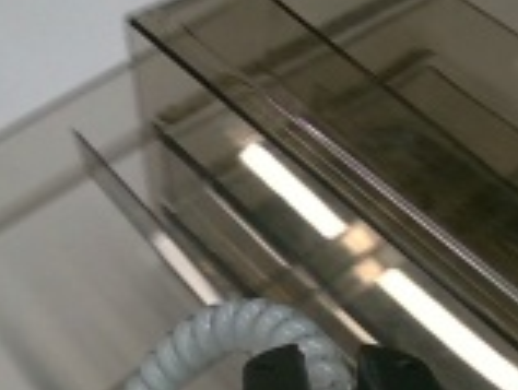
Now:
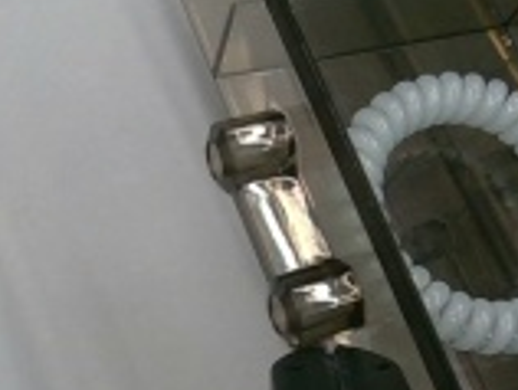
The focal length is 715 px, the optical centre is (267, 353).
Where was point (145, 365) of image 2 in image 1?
out of view
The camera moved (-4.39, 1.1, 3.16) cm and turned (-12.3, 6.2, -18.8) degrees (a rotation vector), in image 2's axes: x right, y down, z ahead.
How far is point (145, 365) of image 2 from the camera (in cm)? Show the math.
Match in image 1: out of view, so can't triangulate
Depth by eye ≈ 18.2 cm
